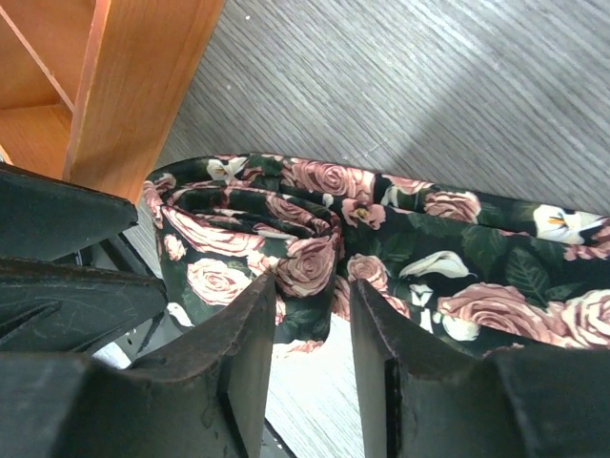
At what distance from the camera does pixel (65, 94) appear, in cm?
17.1 centimeters
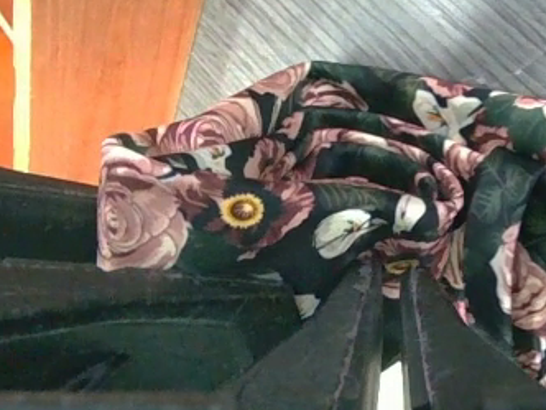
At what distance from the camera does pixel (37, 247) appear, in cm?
12.2 centimeters
